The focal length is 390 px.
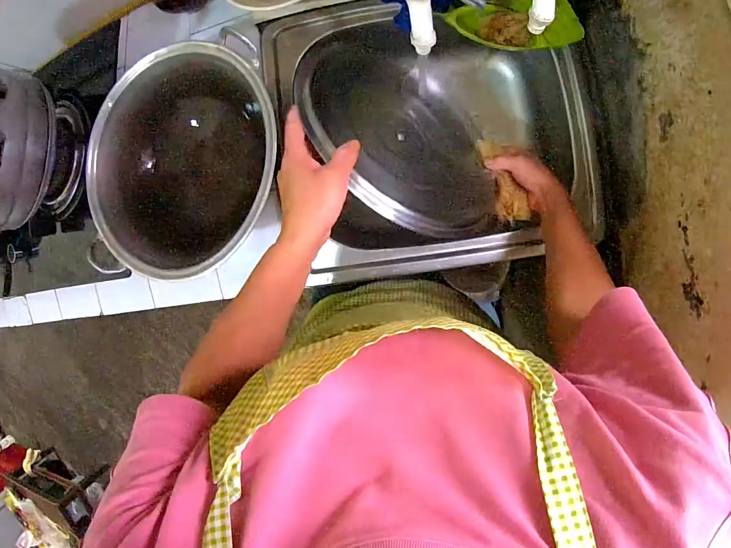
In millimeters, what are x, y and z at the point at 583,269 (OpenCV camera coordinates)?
(244, -4, 393)

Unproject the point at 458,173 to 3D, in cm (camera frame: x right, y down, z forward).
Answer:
(12.0, -13.0, 48.5)

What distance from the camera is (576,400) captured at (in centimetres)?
18.9

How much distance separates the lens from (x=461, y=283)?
102.3 cm

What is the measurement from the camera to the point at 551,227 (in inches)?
17.49

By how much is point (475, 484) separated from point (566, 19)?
2.017 feet

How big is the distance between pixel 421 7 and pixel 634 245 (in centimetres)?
41.8

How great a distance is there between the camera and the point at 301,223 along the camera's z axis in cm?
34.4

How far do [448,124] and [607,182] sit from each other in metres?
0.254

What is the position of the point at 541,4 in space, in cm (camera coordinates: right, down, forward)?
(14.8, -23.5, 25.5)

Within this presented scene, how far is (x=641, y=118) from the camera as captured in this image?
36.7 centimetres

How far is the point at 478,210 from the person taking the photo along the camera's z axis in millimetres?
486

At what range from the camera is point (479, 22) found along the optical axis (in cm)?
47.8

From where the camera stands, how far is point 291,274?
0.343 meters

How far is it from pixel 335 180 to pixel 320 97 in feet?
0.616

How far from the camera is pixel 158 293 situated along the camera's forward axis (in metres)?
0.636
